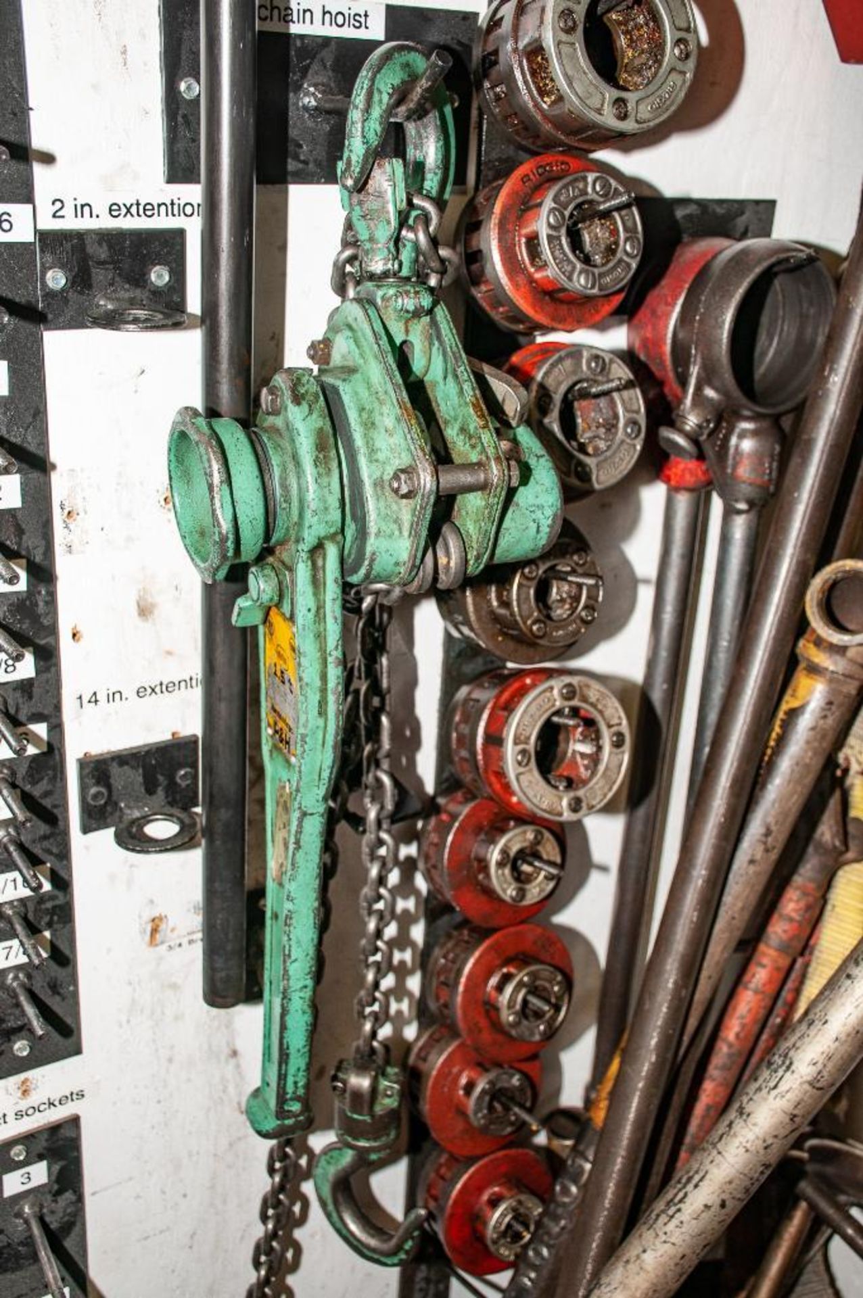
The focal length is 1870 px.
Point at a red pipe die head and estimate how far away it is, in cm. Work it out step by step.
Position in the image: (550, 245)
Opposite edges: (474, 299), (627, 193)
Apparent span = √((627 - 474)² + (299 - 193)²) = 186 px
True span ≈ 10.6 cm
Depth = focal length × true span / apparent span = 1870 × 10.6 / 186 = 106.6 cm
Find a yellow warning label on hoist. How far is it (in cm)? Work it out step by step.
Position in the image: (281, 679)
Opposite edges: (276, 609), (285, 752)
Apparent span = √((285 - 276)² + (752 - 609)²) = 143 px
True span ≈ 7.9 cm
Depth = focal length × true span / apparent span = 1870 × 7.9 / 143 = 103.3 cm
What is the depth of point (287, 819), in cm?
103.9
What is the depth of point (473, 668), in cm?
119.6
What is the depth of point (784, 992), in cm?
126.1
